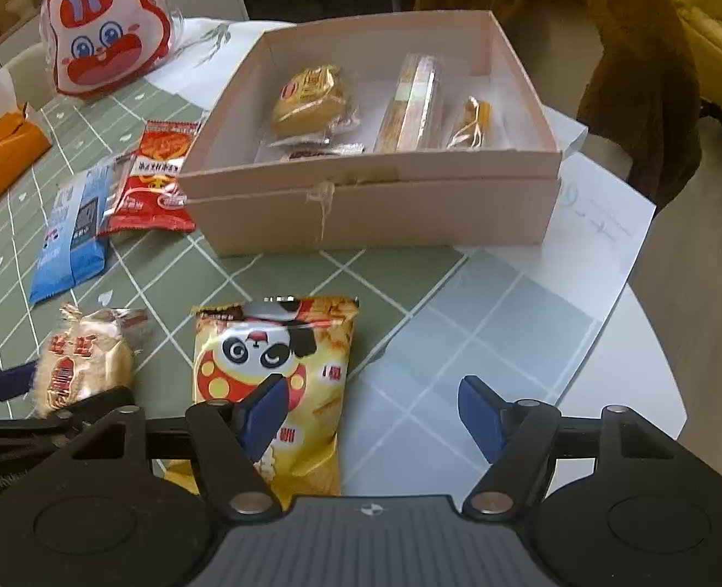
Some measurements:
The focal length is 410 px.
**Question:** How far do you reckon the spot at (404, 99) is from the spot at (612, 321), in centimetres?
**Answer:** Close to 19.6 cm.

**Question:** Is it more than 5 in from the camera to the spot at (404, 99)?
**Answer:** Yep

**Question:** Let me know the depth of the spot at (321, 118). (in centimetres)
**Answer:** It's 27.6 cm away.

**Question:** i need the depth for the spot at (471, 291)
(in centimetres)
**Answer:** It's 21.1 cm away.

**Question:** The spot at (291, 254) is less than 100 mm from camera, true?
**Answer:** Nope

